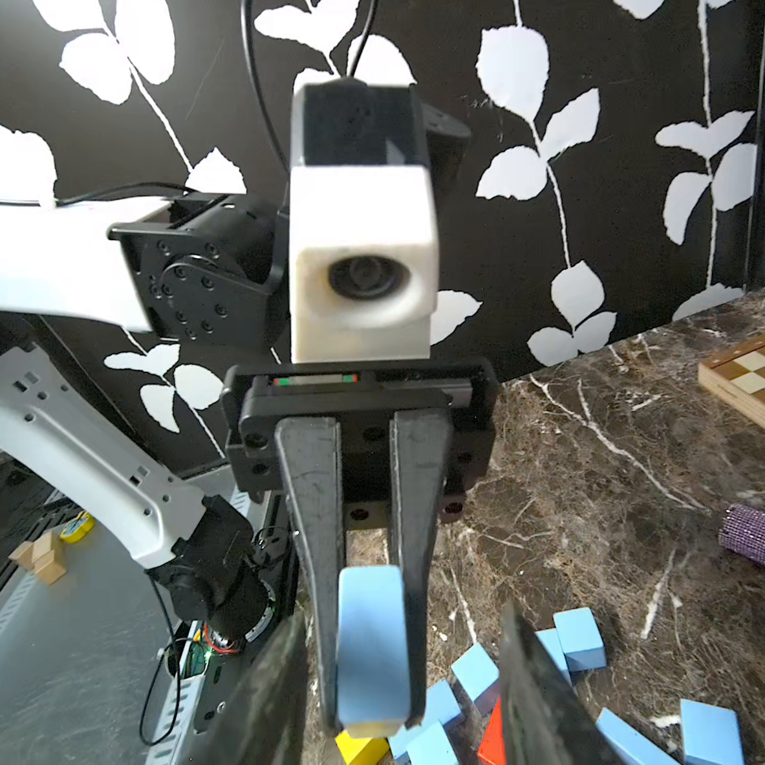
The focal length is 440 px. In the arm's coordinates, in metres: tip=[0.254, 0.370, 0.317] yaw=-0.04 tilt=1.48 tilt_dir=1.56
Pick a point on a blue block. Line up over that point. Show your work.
Blue block: pixel (370, 646)
Going straight down, the gripper lands at: (416, 674)
Error right in the picture ~ -0.010 m
Error up in the picture ~ 0.005 m
Picture right, in the arm's axes = (cos(yaw), sin(yaw)) = (cos(-0.04), sin(-0.04)) = (0.999, -0.040)
Picture up, in the arm's axes = (-sin(yaw), cos(yaw)) = (0.040, 0.999)
Move = error right * picture right + error up * picture up = -0.010 * (0.999, -0.040) + 0.005 * (0.040, 0.999) = (-0.010, 0.005) m
Goal = tip + move = (0.254, 0.370) + (-0.010, 0.005) = (0.244, 0.375) m
Distance to move = sqrt((-0.010)**2 + 0.005**2) = 0.011 m
Lined up to begin with (within 0.02 m)? 0.011 < 0.02, so yes
